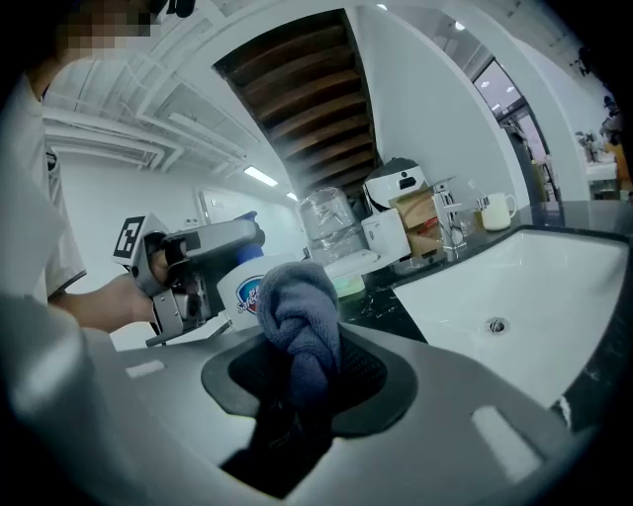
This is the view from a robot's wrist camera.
In this picture, how far from the camera is the surface at (267,163) (m)? A rough figure will do. Answer: 2.7 m
Estimate the distance from the camera to the surface at (335,273). Answer in m. A rough figure will do. Answer: 1.0 m
Please tell me the depth of the surface at (256,191) as seen from the camera. Answer in m. A rough figure will do. Answer: 3.4 m
From the viewpoint of this shot, is the surface at (359,154) under 1 m away? (yes/no) Answer: no
depth of the surface at (421,169)
Answer in m. A rough figure will do. Answer: 1.2 m
